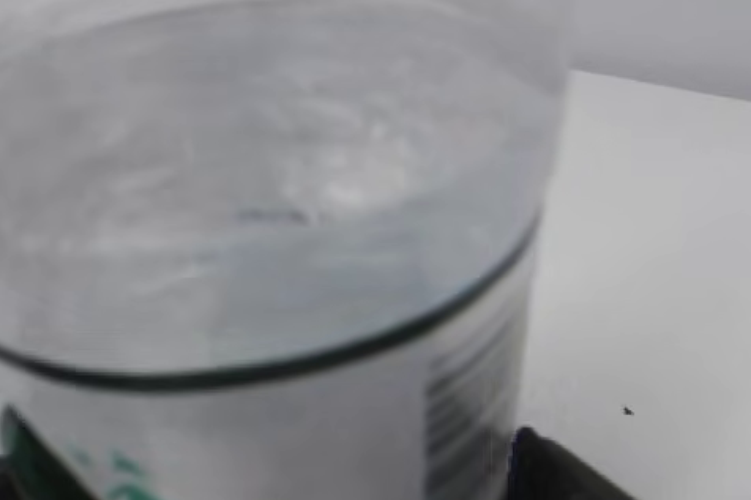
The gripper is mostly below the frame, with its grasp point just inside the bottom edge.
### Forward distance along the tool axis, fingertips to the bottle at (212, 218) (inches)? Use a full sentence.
Measured along the approach axis, the fingertips are short of the bottle at (212, 218) by 8.3 in.

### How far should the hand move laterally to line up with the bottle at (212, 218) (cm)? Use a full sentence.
The lateral offset of the bottle at (212, 218) from the gripper fingertips is 2.2 cm to the left.

